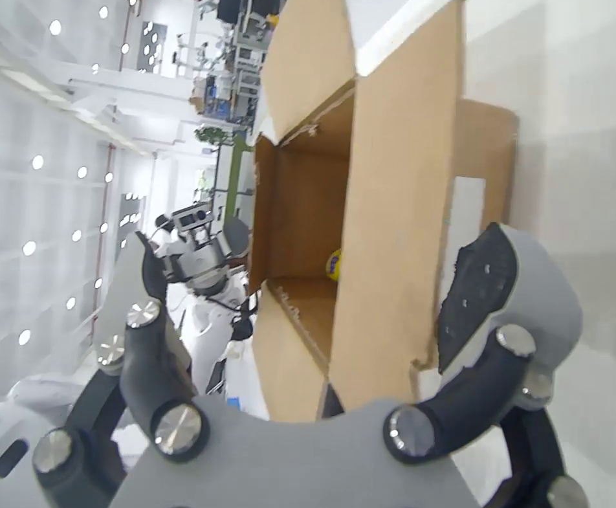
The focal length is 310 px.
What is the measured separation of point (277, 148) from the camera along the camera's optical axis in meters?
0.493

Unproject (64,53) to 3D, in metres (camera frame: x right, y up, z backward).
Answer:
(-5.279, 4.266, -5.883)

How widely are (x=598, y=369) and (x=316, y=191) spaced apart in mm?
419

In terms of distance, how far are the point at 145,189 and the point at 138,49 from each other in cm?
332.7

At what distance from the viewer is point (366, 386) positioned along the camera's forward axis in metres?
0.205

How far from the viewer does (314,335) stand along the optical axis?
0.317 metres

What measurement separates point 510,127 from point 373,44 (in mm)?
385

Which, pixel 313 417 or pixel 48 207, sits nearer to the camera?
pixel 313 417

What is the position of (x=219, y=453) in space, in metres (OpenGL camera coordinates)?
(-0.016, -0.037, -0.060)

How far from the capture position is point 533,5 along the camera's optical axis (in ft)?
0.753

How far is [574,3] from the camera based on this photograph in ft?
0.649

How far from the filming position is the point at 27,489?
397 millimetres

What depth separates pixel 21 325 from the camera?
6.020m

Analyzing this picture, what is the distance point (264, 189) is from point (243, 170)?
5.725ft

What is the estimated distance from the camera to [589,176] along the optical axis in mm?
206

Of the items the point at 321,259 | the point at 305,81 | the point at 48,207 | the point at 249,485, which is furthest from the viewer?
the point at 48,207

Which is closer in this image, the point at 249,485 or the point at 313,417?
the point at 249,485

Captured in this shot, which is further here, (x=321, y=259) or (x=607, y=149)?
(x=321, y=259)

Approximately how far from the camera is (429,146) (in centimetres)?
14.6

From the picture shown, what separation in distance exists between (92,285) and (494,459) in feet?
31.179

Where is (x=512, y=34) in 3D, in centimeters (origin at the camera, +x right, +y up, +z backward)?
(19.2, 20.4, -25.3)

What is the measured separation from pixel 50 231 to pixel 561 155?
350.20 inches

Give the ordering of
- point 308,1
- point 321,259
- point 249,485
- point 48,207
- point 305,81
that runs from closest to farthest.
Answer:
point 249,485 → point 308,1 → point 305,81 → point 321,259 → point 48,207
